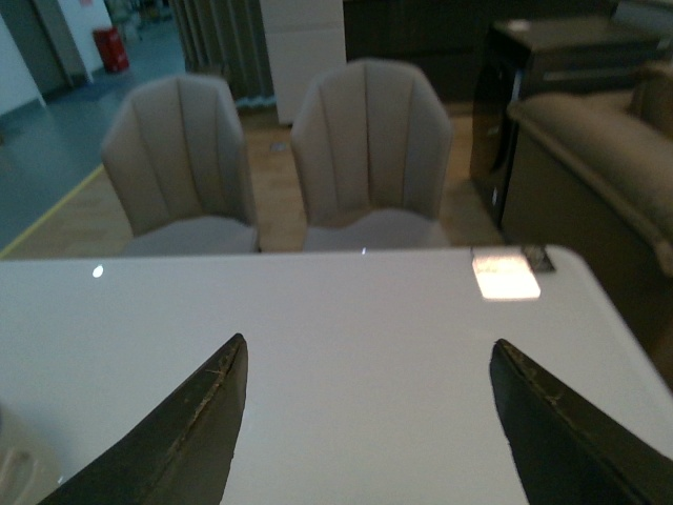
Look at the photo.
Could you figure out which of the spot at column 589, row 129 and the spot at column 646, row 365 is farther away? the spot at column 589, row 129
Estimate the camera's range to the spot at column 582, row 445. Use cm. 6.9 centimeters
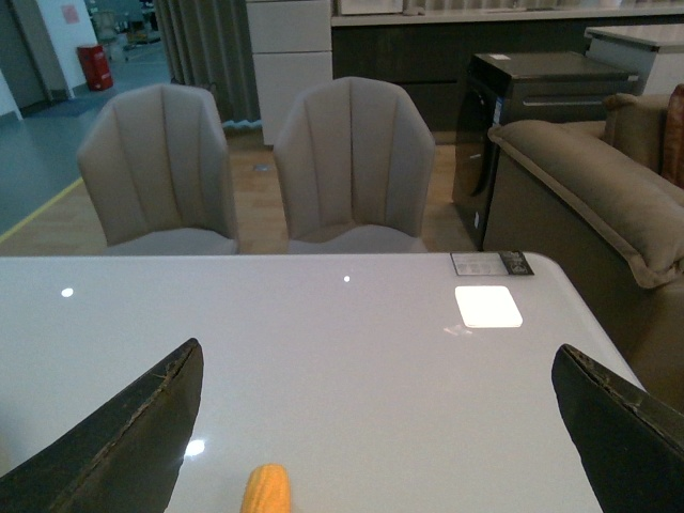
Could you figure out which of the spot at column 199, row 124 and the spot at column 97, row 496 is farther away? the spot at column 199, row 124
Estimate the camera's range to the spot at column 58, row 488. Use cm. 5.9 centimeters
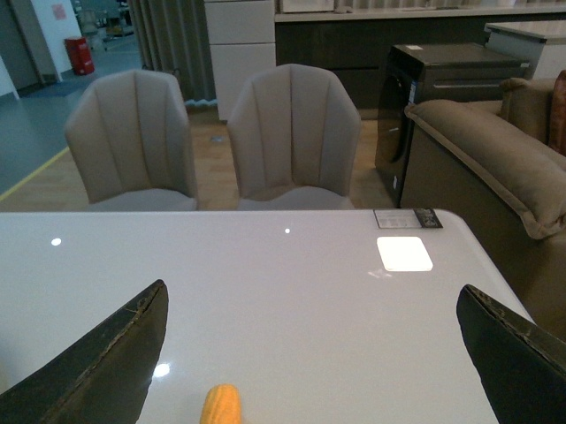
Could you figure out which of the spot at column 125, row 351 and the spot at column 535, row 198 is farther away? the spot at column 535, row 198
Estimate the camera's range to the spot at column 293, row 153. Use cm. 131.8 centimeters
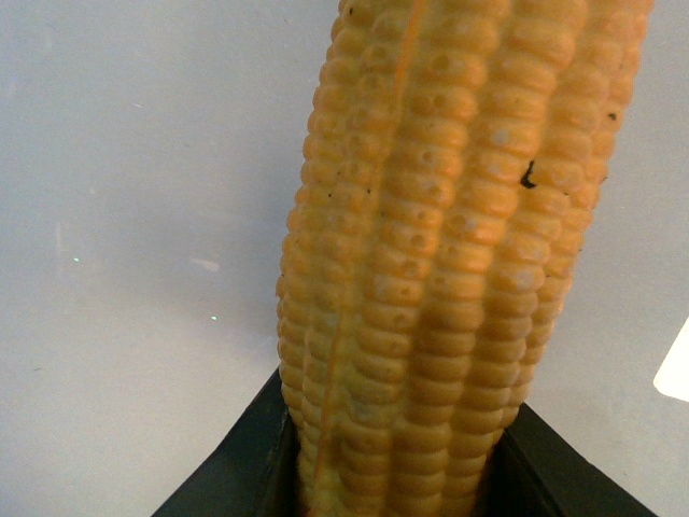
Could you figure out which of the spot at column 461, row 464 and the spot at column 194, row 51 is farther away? the spot at column 194, row 51
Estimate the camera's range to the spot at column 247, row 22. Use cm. 13.1 centimeters
